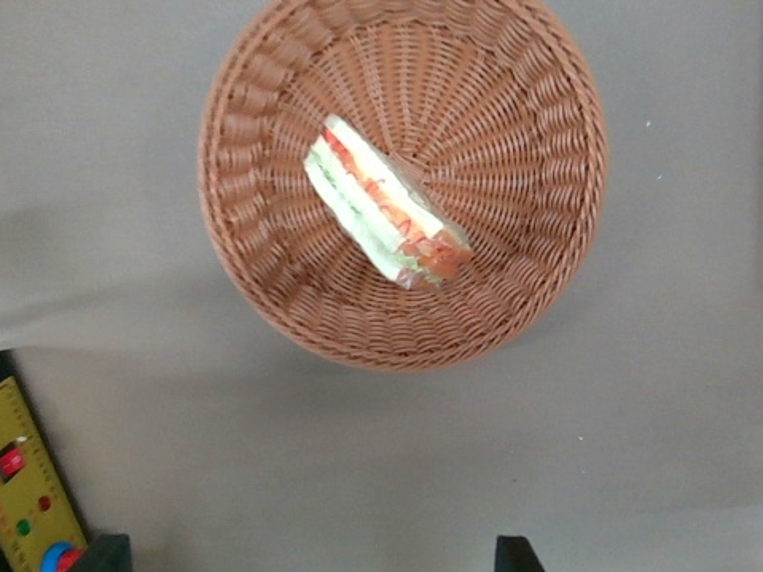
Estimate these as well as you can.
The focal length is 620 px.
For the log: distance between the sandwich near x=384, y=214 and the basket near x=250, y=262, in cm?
13.1 centimeters

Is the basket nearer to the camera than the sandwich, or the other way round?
the sandwich

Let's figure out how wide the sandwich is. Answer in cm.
5.1 centimeters

